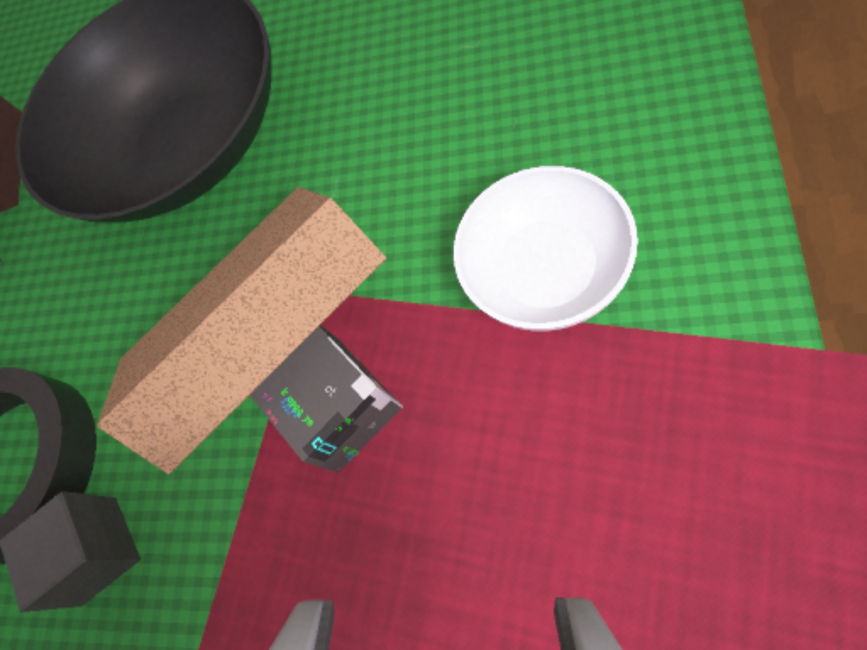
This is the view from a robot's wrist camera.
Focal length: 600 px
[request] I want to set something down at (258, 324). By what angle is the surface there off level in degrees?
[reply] 51°
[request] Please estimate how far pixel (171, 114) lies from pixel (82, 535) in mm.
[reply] 275 mm
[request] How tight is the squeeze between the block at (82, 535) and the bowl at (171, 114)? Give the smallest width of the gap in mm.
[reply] 144 mm
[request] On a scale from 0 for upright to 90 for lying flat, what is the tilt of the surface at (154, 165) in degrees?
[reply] 90°
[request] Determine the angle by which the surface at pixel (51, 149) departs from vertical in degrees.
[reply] 32°
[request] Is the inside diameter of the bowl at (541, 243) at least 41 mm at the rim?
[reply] yes
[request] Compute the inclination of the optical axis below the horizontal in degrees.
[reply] 64°
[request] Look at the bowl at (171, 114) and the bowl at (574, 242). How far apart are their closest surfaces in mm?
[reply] 134 mm
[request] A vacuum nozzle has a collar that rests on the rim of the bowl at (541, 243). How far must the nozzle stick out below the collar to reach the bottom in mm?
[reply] 20 mm
